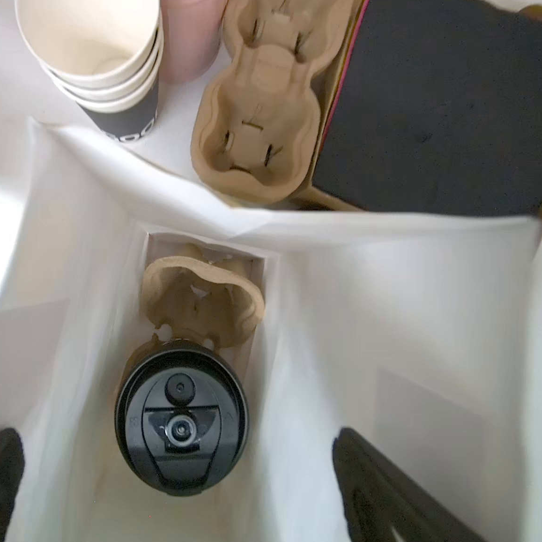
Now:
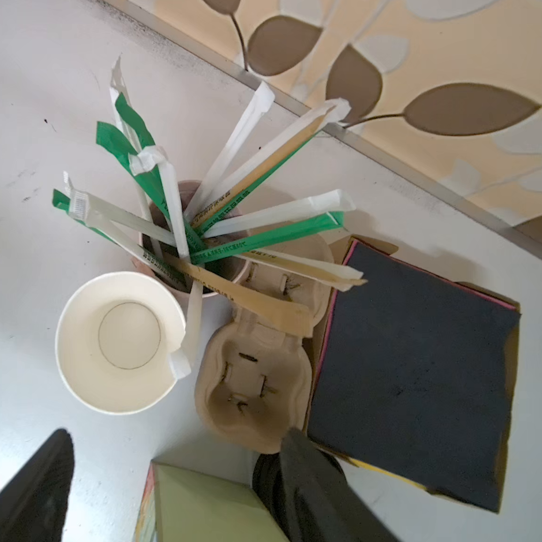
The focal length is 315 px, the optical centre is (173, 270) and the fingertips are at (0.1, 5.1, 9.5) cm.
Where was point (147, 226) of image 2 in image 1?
out of view
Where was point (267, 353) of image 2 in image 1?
[271, 107]
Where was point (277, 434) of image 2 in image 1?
[277, 183]
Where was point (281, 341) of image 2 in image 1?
[285, 82]
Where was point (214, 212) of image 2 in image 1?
out of view
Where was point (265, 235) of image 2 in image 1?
out of view
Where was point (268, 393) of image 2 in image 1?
[272, 158]
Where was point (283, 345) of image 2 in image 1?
[288, 88]
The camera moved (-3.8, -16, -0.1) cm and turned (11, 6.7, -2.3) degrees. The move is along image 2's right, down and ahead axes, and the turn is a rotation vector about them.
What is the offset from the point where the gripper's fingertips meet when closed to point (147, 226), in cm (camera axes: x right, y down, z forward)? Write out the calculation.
In image 1: out of view, so can't triangulate
Depth by eye ≈ 22.7 cm
Right of the camera ≈ -1.8 cm
Down from the camera ≈ -2.9 cm
From the fingertips = (right, down, depth) - fingertips = (-1.8, -2.9, 22.7) - (0.1, 5.1, 9.5) = (-1.9, -8.0, 13.2) cm
Between the fingers? no
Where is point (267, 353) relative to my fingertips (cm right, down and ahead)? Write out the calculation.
In image 1: (271, 107)
Lens distortion: small, but non-square pixels can throw off triangulation
Depth by eye ≈ 32.8 cm
Right of the camera ≈ 9.7 cm
Down from the camera ≈ 8.1 cm
From the fingertips = (right, down, depth) - fingertips = (9.7, 8.1, 32.8) - (0.1, 5.1, 9.5) = (9.6, 3.0, 23.3) cm
Between the fingers? no
